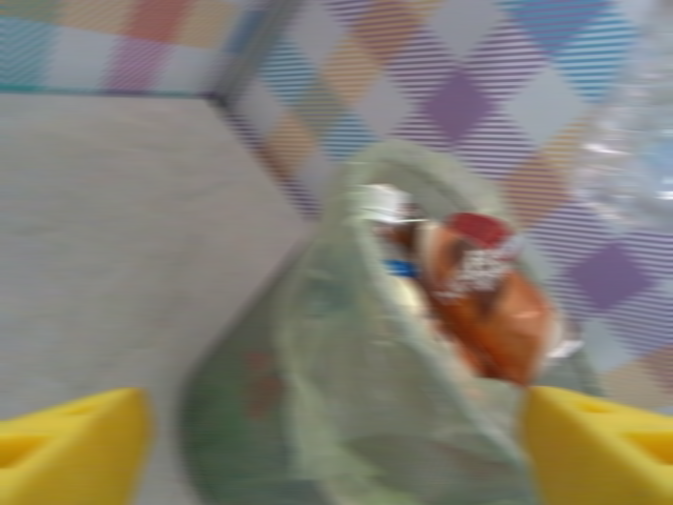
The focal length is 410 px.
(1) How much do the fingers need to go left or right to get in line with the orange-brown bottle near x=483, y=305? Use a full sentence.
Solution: Compared with the fingertips, the orange-brown bottle near x=483, y=305 sits off to the side by 0.091 m to the right.
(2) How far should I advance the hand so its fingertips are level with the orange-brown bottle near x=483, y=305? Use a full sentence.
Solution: Depth-wise, along the approach, the orange-brown bottle near x=483, y=305 lies in front of the fingers by 0.138 m.
